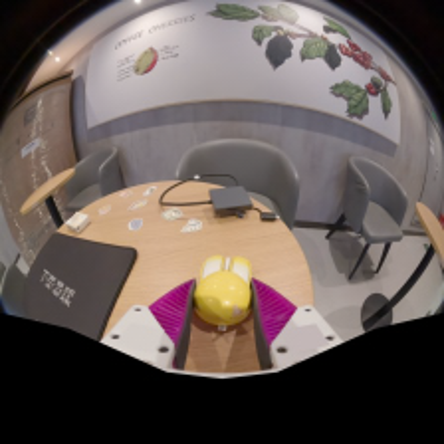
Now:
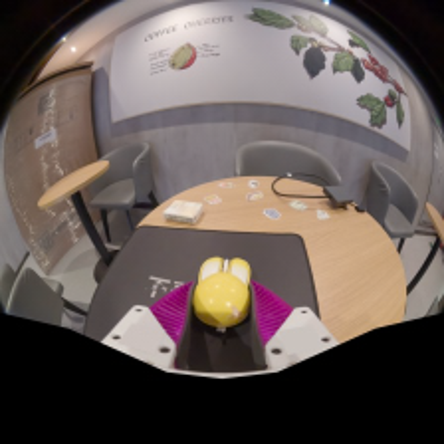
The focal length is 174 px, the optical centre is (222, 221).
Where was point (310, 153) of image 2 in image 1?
[269, 150]
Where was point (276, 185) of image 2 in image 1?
[172, 190]
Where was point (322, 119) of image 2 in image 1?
[288, 112]
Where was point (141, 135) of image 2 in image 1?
[112, 140]
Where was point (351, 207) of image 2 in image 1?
[256, 213]
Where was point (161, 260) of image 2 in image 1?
[51, 260]
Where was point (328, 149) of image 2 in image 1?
[296, 145]
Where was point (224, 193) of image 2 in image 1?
[117, 203]
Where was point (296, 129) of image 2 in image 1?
[259, 125]
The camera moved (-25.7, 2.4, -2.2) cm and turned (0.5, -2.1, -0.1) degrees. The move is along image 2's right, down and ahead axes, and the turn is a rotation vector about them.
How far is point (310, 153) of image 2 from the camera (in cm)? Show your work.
In image 1: (269, 150)
Lens distortion: too large to triangulate
Estimated depth ≈ 96.3 cm
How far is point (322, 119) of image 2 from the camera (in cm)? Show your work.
In image 1: (288, 112)
Lens distortion: too large to triangulate
Estimated depth ≈ 97.6 cm
